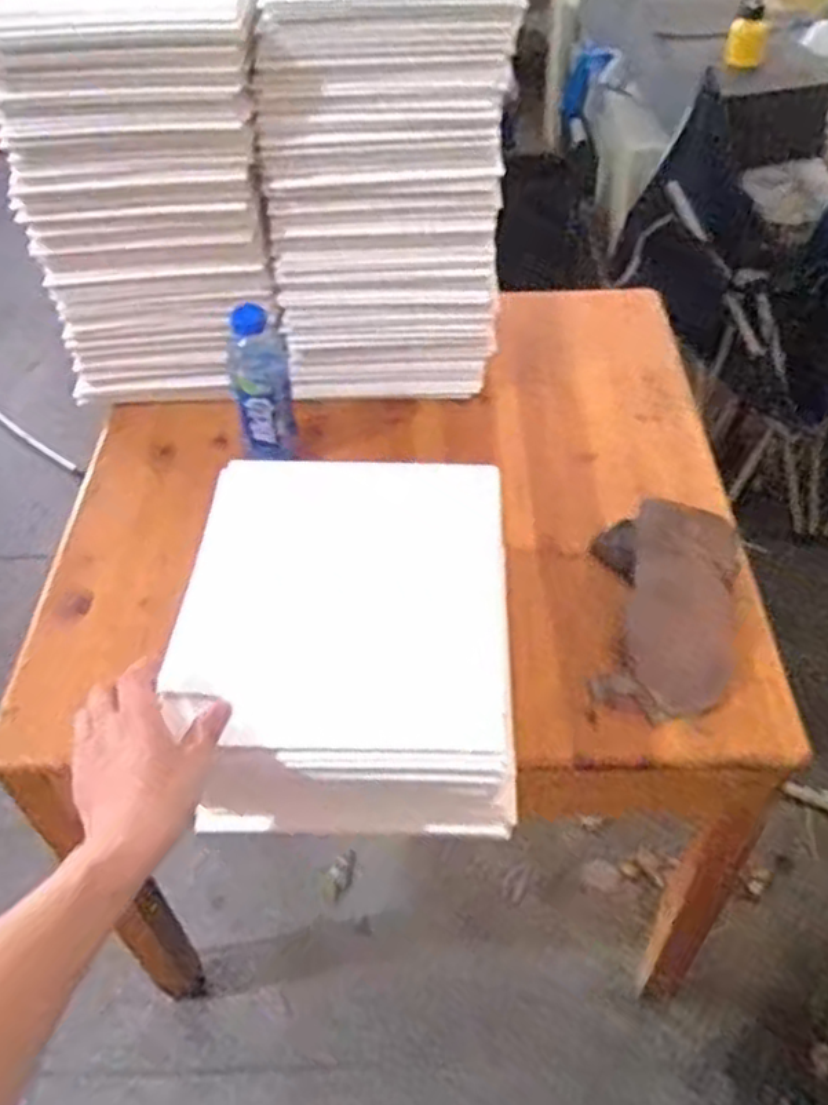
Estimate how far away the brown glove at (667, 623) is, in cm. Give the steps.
Endpoints: (661, 498), (661, 722)
Physical size ~ 22.2 cm
Size in pixels = 722 - 498 = 224 px
Focal length ~ 920 px
Depth = focal length * physical size / size in pixels = 920 * 22.2 / 224 = 91.2 cm
